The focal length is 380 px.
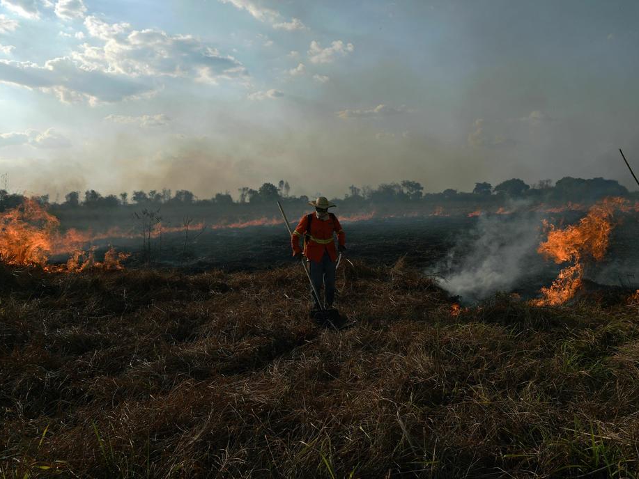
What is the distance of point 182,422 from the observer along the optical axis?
3100mm

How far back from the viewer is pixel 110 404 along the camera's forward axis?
12.2ft

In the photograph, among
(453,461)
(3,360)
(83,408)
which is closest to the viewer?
(453,461)

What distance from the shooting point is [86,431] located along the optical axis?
3.03 m

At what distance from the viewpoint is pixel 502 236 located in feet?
90.8

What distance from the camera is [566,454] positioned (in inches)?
106

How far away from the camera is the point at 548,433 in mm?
2935

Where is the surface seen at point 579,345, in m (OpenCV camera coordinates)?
(3.15, 1.29, 4.61)

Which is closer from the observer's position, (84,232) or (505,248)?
(505,248)

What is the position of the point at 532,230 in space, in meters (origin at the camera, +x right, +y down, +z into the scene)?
(16.43, -0.66, 29.33)

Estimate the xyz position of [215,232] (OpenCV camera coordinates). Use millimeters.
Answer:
(-10604, -656, 38917)

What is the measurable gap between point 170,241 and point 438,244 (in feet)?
70.3

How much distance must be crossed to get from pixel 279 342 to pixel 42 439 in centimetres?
283

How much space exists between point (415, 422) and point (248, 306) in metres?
4.32

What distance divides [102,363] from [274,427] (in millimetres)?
2739

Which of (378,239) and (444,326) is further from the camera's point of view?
(378,239)

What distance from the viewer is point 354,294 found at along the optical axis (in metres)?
7.97

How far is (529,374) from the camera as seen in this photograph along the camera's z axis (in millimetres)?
3874

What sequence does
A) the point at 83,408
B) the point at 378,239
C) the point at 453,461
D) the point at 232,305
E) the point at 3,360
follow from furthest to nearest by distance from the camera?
the point at 378,239 → the point at 232,305 → the point at 3,360 → the point at 83,408 → the point at 453,461

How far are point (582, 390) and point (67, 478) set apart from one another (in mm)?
4228

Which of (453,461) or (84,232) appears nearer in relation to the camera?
(453,461)

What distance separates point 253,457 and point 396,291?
5667mm

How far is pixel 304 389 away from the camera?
146 inches
